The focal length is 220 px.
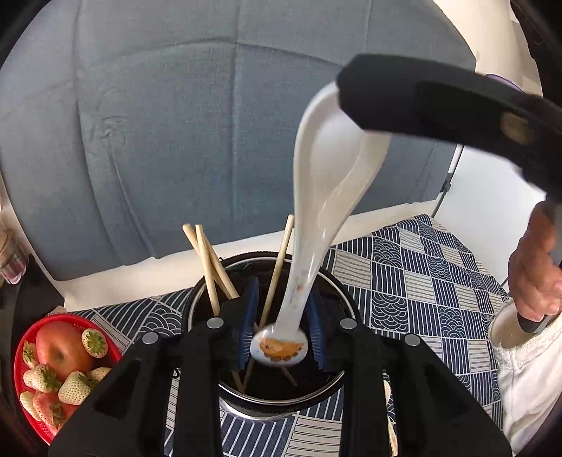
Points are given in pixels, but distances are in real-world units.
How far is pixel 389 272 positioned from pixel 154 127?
44.5cm

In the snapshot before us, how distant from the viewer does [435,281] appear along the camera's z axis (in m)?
0.365

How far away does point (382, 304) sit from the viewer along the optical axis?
31.3 centimetres

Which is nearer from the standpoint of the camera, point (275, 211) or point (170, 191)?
point (170, 191)

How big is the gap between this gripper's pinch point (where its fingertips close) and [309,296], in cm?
3.3

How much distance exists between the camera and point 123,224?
0.832 feet

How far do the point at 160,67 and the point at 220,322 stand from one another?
25.1 centimetres

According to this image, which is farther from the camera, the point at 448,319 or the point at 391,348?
the point at 448,319

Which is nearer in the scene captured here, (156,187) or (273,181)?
(156,187)

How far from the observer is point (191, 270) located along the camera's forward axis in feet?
1.042

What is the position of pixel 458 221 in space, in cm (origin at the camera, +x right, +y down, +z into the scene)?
(73.5, -2.9, 66.8)

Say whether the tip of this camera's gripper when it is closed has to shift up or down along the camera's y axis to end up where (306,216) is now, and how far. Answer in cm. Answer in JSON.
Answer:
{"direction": "up", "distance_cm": 3.9}

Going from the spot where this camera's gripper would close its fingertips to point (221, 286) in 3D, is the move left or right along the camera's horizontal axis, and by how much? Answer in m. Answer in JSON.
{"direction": "left", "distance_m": 0.035}

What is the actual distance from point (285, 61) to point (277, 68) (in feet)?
0.046

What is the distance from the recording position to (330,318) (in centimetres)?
8.4

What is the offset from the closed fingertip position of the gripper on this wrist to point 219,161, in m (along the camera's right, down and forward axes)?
(-0.080, -0.123, 0.138)

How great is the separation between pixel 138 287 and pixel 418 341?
1.141 feet

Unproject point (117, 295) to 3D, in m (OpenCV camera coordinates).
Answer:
(-0.250, 0.103, 0.253)

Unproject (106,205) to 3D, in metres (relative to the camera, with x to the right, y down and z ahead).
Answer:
(-0.236, -0.032, 0.224)

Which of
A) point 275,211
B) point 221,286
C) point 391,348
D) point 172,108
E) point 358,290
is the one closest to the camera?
point 391,348

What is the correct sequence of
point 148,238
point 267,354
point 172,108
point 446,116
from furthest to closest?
point 148,238, point 172,108, point 267,354, point 446,116

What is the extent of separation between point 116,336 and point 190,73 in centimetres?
34.2

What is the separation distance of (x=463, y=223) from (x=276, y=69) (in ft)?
2.892

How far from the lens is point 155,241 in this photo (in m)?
0.299

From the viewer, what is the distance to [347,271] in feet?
1.184

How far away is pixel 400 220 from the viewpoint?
1.696ft

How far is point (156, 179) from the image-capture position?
242 mm
